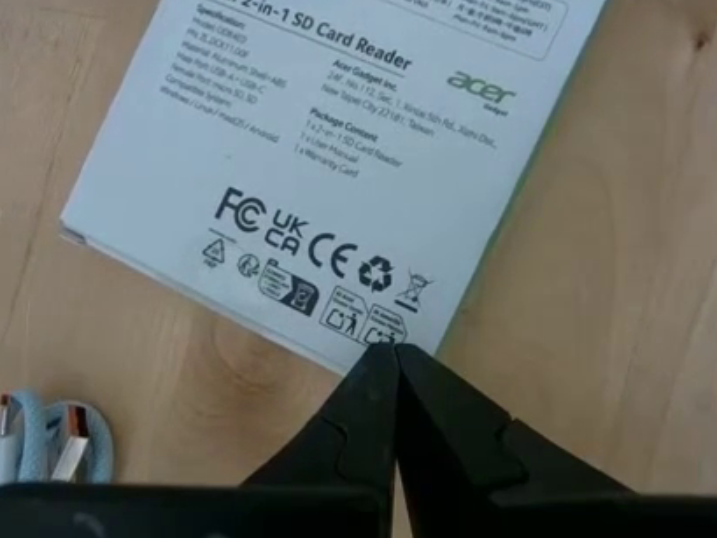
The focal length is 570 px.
distance from the white card-reader box near 362,330 to pixel 100,197 is roughly 6.2cm
The camera's distance to the white card-reader box near 362,330 comes out to 11.0cm.
The distance from the camera to pixel 127,233 minus the distance to pixel 34,502 comes out to 8.2cm.
The camera's distance to pixel 635,142 comes out to 12.4cm.
distance from pixel 127,233 to pixel 302,272 is roughly 3.8cm
The straight-line distance between pixel 535,354 and pixel 635,142 is 5.0cm.
